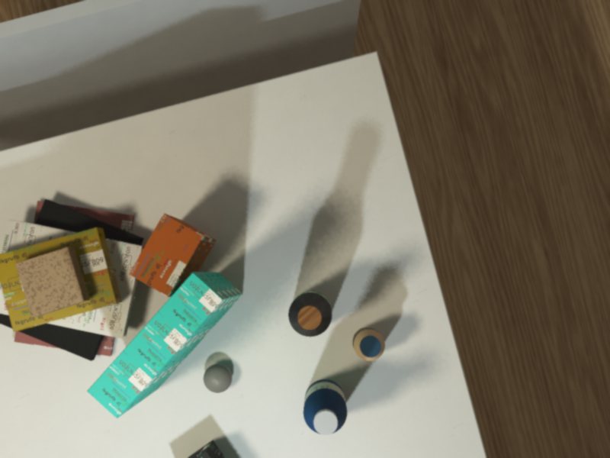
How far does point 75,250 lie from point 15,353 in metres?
0.216

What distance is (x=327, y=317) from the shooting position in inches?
51.03

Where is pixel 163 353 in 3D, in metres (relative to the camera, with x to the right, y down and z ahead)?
(-0.170, 0.149, 1.157)

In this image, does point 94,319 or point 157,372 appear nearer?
point 157,372

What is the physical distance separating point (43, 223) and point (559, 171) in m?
1.328

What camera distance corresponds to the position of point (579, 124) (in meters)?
2.306

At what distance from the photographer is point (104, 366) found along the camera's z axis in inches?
57.22

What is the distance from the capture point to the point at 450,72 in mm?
2316

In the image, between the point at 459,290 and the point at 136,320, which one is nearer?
the point at 136,320

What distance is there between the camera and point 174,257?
50.95 inches

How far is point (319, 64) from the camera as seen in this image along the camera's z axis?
200.5 cm

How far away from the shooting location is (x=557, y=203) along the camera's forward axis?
229.8 centimetres

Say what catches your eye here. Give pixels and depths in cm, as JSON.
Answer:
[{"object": "ball", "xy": [217, 378], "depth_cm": 140.8}]

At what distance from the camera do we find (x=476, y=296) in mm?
2291

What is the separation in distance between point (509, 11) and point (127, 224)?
49.79 inches

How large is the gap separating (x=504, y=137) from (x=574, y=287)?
0.394m

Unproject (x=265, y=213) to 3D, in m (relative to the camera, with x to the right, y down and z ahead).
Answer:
(-0.059, -0.024, 1.460)

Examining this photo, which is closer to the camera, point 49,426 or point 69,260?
point 69,260
